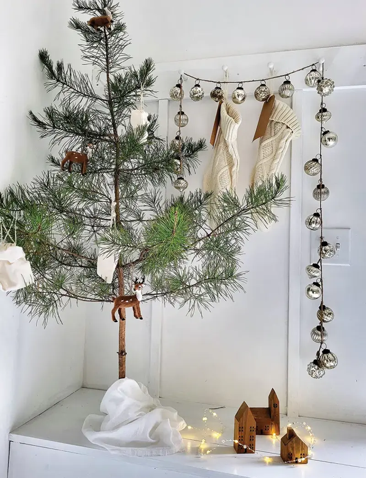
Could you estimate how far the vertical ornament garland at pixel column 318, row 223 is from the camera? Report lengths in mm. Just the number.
1766
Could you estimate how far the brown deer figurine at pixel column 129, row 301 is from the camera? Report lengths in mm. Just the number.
1598
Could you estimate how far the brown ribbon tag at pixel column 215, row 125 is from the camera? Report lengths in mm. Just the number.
1848
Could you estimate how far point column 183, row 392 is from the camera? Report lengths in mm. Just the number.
1974
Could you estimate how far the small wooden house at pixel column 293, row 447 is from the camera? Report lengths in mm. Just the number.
1572
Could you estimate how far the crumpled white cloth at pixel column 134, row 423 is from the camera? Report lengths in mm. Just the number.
1618
